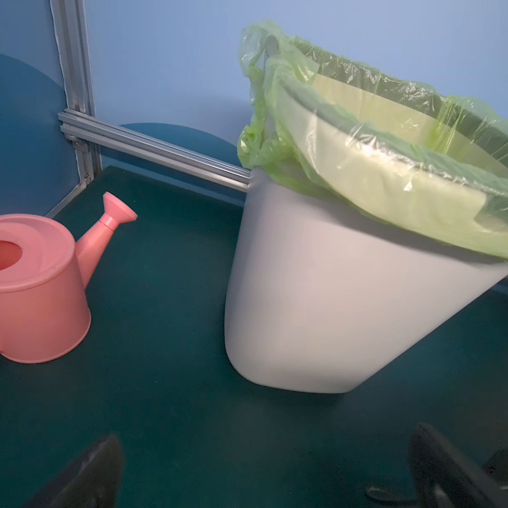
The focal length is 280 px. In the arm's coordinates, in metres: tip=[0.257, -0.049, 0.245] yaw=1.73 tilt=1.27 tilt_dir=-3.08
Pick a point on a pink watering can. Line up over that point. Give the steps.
Pink watering can: pixel (18, 269)
Where the gripper would land: below the image
Gap right in the image ≈ -0.175 m
Gap up in the image ≈ 0.152 m
Image right, in the arm's axes = (cos(yaw), sin(yaw)) = (cos(1.73), sin(1.73)) = (-0.159, 0.987)
Image up, in the arm's axes = (-sin(yaw), cos(yaw)) = (-0.987, -0.159)
Move = gap right · image right + gap up · image up = -0.175 · (-0.159, 0.987) + 0.152 · (-0.987, -0.159) = (-0.122, -0.197) m
Target = tip + move = (0.257, -0.049) + (-0.122, -0.197) = (0.135, -0.246) m
Length of the move = √((-0.122)² + (-0.197)²) = 0.232 m
Already lined up (within 0.02 m)? 0.232 ≥ 0.02, so no
